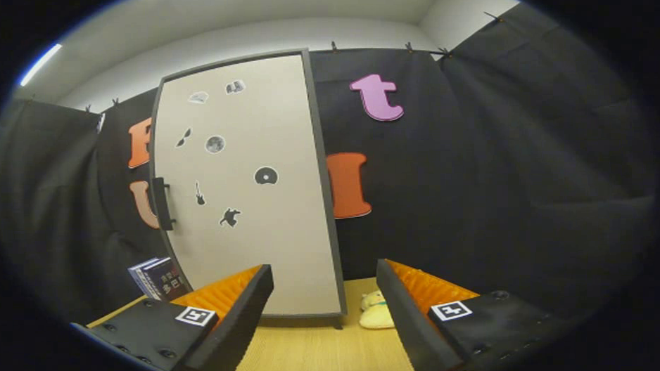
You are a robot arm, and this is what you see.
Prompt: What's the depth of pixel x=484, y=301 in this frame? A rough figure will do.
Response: 3 in

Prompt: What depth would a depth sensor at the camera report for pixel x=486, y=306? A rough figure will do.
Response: 3 in

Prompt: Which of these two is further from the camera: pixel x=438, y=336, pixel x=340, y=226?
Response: pixel x=340, y=226

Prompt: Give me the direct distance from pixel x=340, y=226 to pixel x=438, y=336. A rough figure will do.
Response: 26 in

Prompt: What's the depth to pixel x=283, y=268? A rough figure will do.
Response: 16 in

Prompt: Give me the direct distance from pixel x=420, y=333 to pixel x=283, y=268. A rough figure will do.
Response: 15 in

